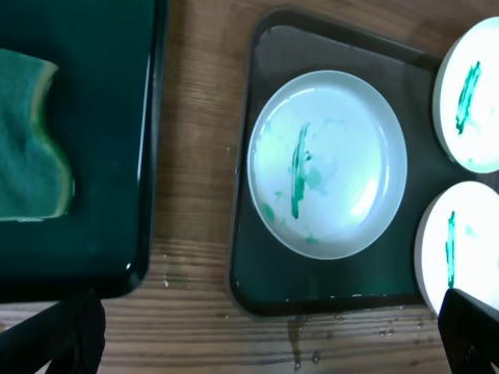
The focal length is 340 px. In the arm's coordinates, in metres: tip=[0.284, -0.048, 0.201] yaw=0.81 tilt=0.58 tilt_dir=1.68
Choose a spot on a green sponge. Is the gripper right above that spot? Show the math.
Green sponge: pixel (14, 186)
Going straight down, the gripper lands at: (172, 220)
Offset right in the image ≈ -0.106 m
Offset up in the image ≈ 0.030 m
Image right, in the arm's axes = (cos(yaw), sin(yaw)) = (cos(0.81), sin(0.81)) = (0.689, 0.724)
Image up, in the arm's axes = (-sin(yaw), cos(yaw)) = (-0.724, 0.689)
Move = offset right × image right + offset up × image up = -0.106 × (0.689, 0.724) + 0.030 × (-0.724, 0.689) = (-0.095, -0.056) m
New position = tip + move = (0.284, -0.048) + (-0.095, -0.056) = (0.189, -0.104) m
Distance to move = √((-0.095)² + (-0.056)²) = 0.110 m
Lined up (within 0.02 m)? 0.110 ≥ 0.02, so no
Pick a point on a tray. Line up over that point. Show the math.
Tray: pixel (284, 284)
Going straight down, the gripper lands at: (172, 220)
Offset right in the image ≈ 0.109 m
Offset up in the image ≈ -0.068 m
Image right, in the arm's axes = (cos(yaw), sin(yaw)) = (cos(0.81), sin(0.81)) = (0.689, 0.724)
Image up, in the arm's axes = (-sin(yaw), cos(yaw)) = (-0.724, 0.689)
Move = offset right × image right + offset up × image up = 0.109 × (0.689, 0.724) + (-0.068) × (-0.724, 0.689) = (0.124, 0.032) m
New position = tip + move = (0.284, -0.048) + (0.124, 0.032) = (0.408, -0.016) m
Distance to move = √(0.124² + 0.032²) = 0.128 m
Already lined up (within 0.02 m)? 0.128 ≥ 0.02, so no
